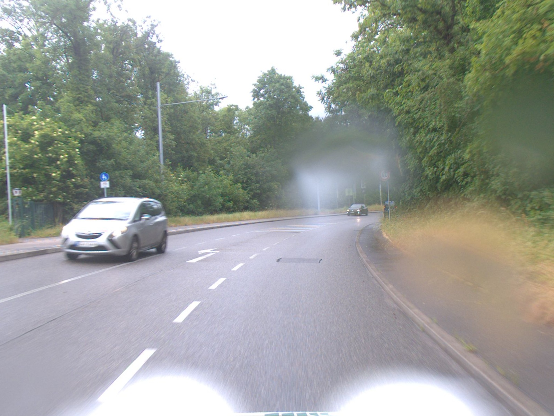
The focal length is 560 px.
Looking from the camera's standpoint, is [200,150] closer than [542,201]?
No

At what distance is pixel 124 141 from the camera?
38563 mm

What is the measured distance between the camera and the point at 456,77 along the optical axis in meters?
15.6

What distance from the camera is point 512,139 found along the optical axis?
11446 mm

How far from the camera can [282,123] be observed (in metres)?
74.3

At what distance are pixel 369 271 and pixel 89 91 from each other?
1185 inches

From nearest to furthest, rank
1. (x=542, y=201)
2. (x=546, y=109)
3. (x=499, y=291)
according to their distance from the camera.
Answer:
(x=499, y=291), (x=546, y=109), (x=542, y=201)

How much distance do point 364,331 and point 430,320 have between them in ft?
2.95

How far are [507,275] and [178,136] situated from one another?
5411 cm

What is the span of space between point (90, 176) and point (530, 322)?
1121 inches

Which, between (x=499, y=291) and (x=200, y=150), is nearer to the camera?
(x=499, y=291)

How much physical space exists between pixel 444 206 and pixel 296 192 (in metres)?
52.3

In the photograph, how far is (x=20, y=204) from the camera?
1034 inches

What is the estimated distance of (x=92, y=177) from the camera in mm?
31605

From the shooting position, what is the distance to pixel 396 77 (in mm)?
21616

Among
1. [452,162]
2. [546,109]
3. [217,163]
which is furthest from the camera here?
[217,163]

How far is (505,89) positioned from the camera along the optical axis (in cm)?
1102

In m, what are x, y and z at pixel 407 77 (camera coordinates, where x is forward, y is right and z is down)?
(16.83, 3.93, -3.76)

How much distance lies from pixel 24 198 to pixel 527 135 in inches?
987

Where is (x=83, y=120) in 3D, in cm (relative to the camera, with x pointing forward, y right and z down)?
(3103, -1074, -460)

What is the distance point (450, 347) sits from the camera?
6183 mm

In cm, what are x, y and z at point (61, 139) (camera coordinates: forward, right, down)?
(2943, -1133, -344)
